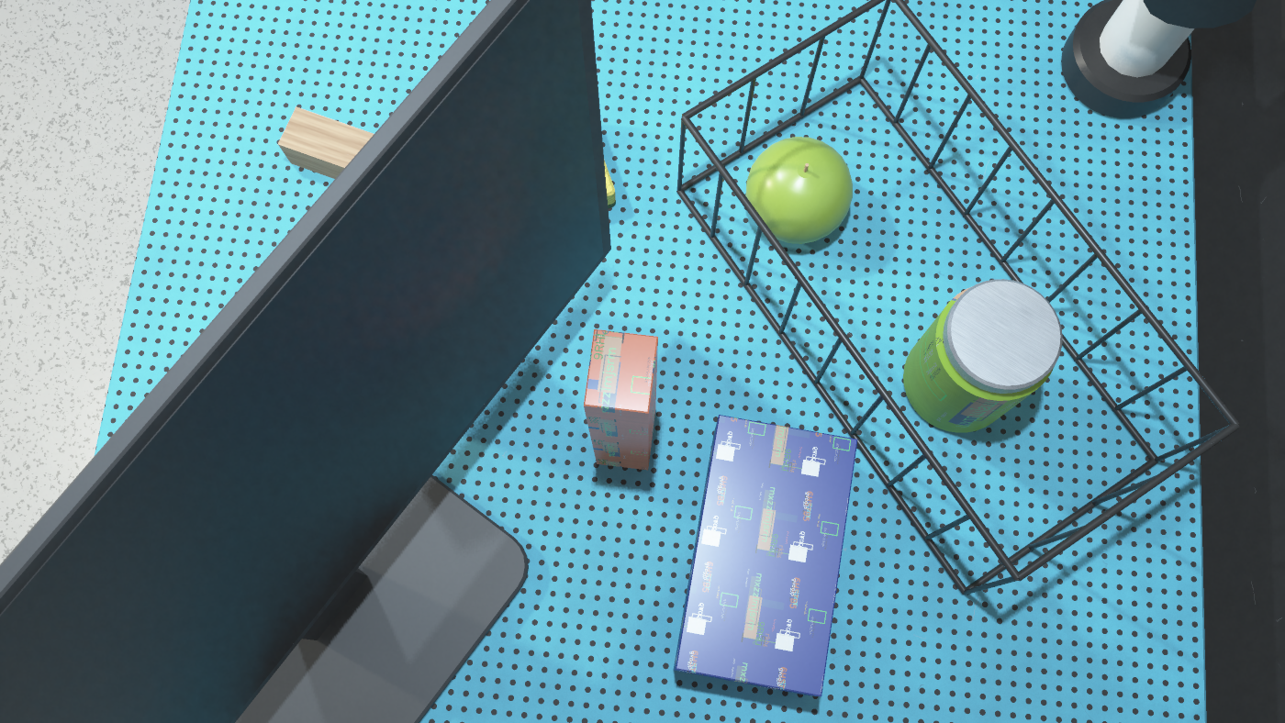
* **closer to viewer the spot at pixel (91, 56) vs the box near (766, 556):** The box near (766, 556).
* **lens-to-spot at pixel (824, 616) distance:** 31.2 inches.
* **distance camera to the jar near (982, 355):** 30.3 inches.
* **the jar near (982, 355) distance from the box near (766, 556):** 7.5 inches.
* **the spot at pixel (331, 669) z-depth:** 33.0 inches.
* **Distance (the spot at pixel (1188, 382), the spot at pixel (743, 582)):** 14.7 inches.
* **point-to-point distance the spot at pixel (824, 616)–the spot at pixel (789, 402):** 6.7 inches.
